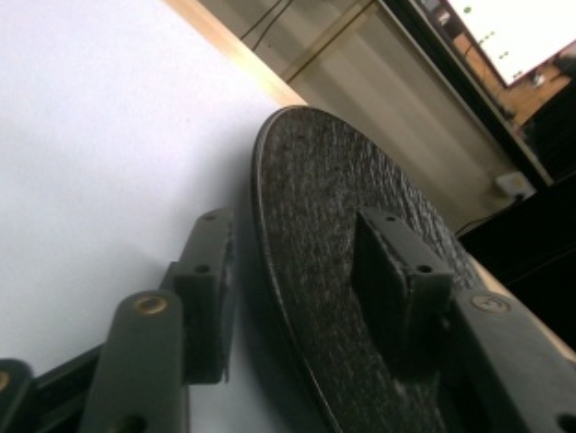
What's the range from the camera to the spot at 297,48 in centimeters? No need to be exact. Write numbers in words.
one hundred thirty-two centimetres
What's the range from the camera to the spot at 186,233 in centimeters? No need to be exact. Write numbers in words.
thirteen centimetres
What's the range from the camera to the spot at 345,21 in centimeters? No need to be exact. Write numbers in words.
one hundred twenty-seven centimetres
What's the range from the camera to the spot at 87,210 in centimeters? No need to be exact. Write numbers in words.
ten centimetres
